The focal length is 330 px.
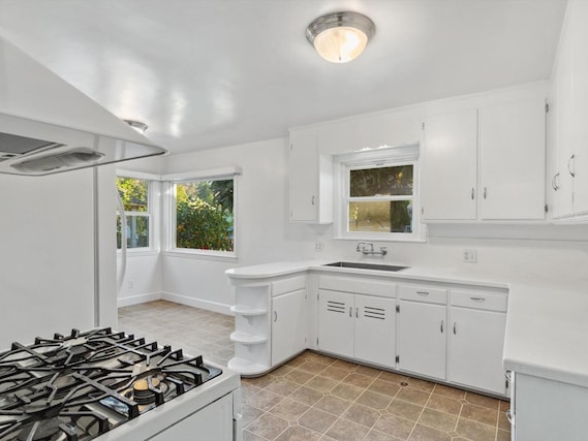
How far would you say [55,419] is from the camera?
2.63 feet

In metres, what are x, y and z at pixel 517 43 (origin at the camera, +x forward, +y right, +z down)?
(1.97, 1.36, -1.07)

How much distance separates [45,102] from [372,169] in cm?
324

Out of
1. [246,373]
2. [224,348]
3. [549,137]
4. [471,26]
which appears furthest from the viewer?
[224,348]

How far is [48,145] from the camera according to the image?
102 cm

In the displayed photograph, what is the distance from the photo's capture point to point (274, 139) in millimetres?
4339

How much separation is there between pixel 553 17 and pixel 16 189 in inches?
111

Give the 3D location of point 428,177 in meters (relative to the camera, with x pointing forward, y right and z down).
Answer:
(2.95, 1.21, -0.39)

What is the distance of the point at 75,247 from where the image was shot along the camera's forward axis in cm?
179

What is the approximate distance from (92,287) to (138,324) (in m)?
2.78

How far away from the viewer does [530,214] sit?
2.49m

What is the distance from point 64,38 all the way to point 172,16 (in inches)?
28.6

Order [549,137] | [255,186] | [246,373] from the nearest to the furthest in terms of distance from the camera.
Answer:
[549,137] < [246,373] < [255,186]

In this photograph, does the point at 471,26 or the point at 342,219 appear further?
the point at 342,219

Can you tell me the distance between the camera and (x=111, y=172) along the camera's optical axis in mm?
1950

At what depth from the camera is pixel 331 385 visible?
2.66 meters

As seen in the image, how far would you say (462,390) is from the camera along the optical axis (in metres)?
2.54

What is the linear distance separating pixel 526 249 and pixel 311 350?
7.17ft

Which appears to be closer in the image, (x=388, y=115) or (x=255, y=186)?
(x=388, y=115)

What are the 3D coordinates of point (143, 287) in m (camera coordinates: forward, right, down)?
(5.41, -2.41, 1.08)

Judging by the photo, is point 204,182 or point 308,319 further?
point 204,182

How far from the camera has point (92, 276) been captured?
6.07 feet

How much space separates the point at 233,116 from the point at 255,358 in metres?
2.39
